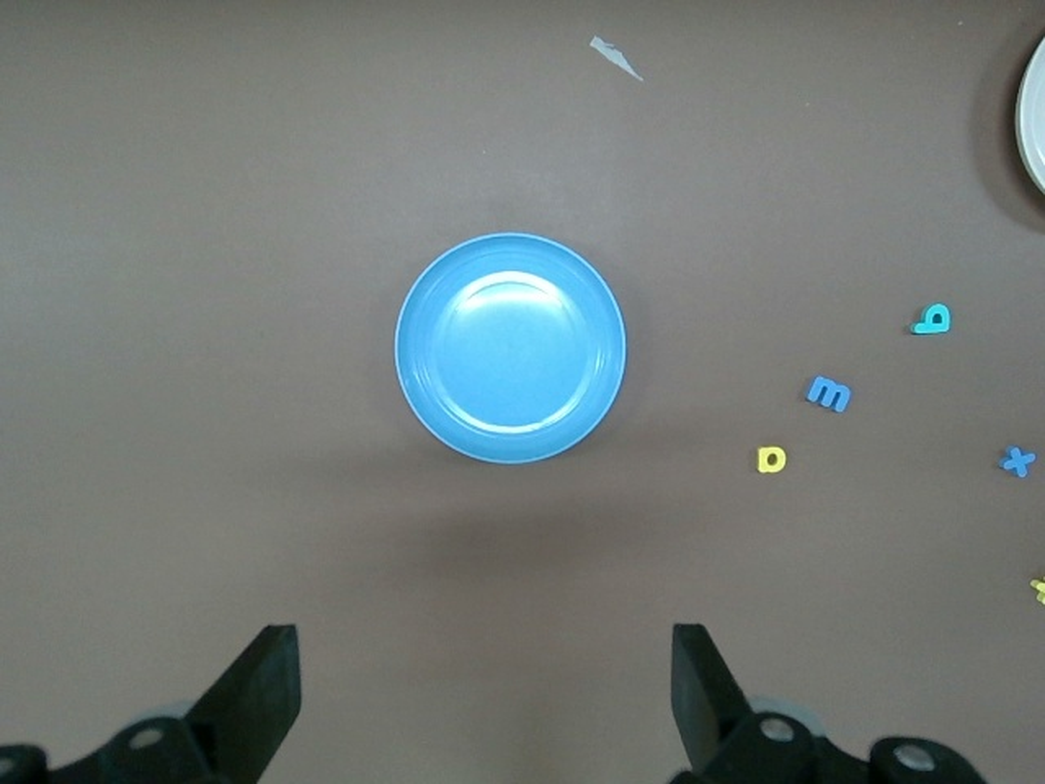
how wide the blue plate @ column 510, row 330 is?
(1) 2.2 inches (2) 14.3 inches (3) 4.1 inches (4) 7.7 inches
4
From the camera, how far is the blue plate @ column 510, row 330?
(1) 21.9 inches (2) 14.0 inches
1
